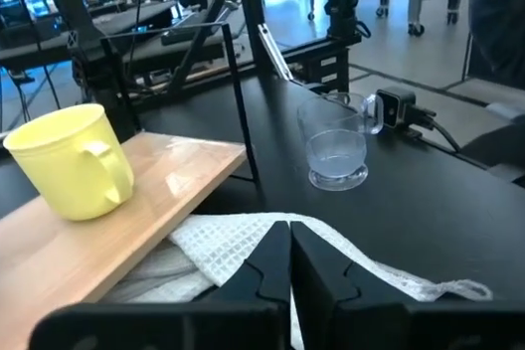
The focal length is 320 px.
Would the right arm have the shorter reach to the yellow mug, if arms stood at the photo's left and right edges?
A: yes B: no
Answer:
B: no
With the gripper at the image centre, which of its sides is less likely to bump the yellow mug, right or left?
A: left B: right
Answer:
B: right
